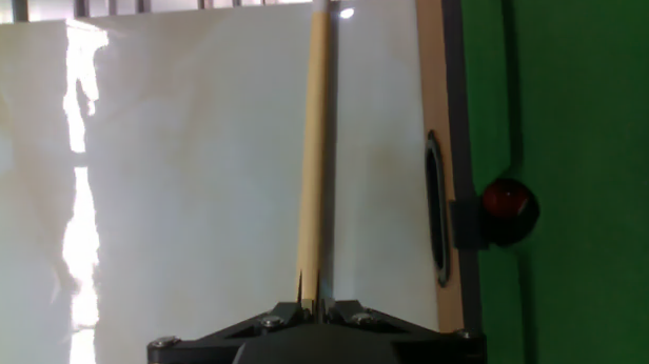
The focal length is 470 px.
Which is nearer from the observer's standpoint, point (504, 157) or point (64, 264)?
point (504, 157)

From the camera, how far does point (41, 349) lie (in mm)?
313

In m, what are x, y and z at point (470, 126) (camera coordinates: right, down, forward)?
(0.069, -0.026, 0.224)

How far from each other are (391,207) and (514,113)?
0.314ft

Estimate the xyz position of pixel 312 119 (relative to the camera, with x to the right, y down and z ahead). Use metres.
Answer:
(-0.007, -0.039, 0.291)

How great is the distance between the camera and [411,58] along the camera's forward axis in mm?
293

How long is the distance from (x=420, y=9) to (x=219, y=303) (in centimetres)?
21.9

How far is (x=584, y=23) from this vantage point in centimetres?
23.4

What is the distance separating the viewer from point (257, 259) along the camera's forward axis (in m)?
0.305

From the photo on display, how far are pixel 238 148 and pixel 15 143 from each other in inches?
5.66

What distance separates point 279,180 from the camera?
0.301 m

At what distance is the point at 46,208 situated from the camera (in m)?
0.308

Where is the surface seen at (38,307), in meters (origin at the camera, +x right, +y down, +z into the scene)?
(-0.186, 0.082, 0.311)

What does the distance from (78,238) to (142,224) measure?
0.140 feet

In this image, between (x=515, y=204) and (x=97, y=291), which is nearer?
(x=515, y=204)

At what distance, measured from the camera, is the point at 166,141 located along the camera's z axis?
11.89 inches

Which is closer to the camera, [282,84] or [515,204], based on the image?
[515,204]

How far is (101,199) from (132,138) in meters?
0.044

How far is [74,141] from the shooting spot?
304 mm

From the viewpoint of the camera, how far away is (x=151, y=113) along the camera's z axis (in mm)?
301

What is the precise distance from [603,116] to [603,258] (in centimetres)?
7.1
